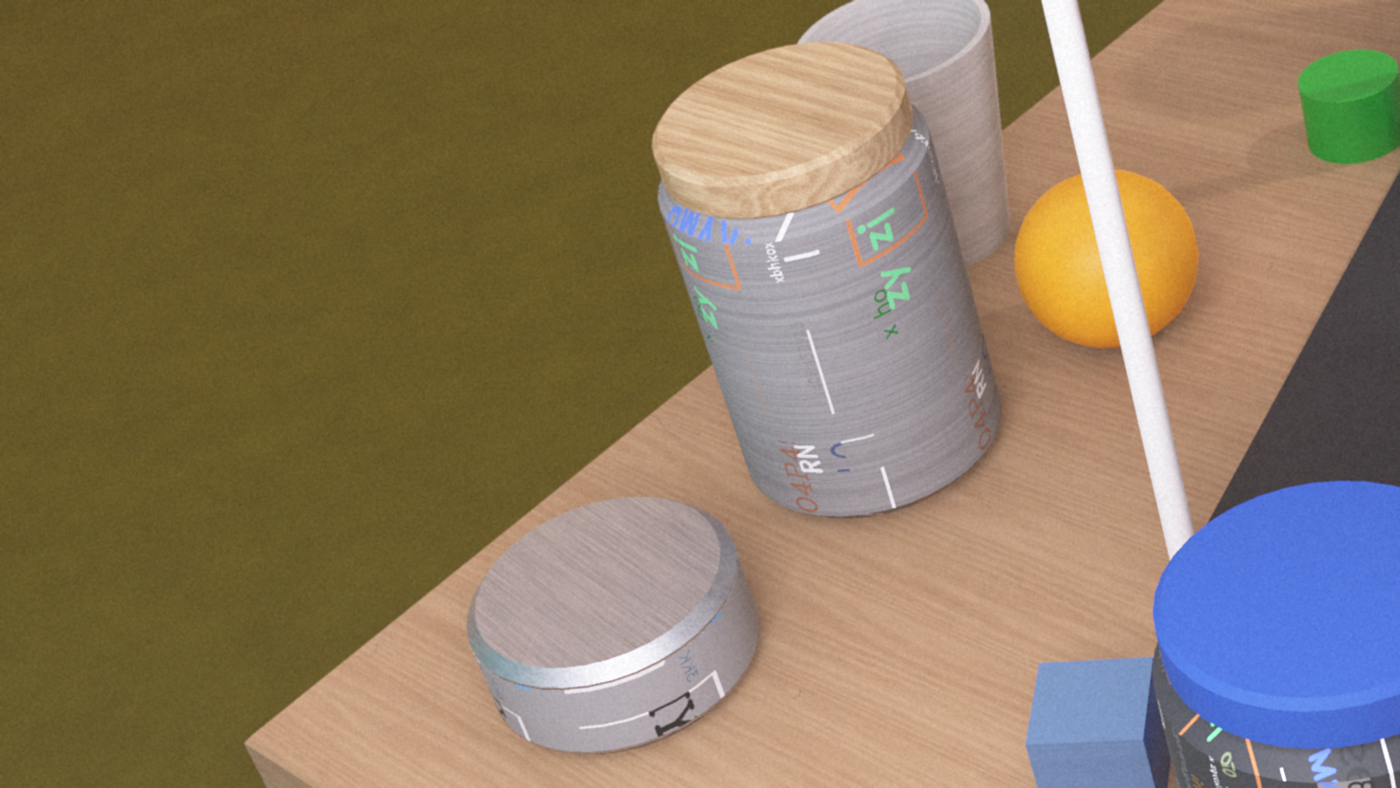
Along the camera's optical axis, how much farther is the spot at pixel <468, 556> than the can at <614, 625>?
132.2 cm
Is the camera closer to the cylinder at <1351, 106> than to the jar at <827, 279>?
No
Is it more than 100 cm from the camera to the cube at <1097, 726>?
No
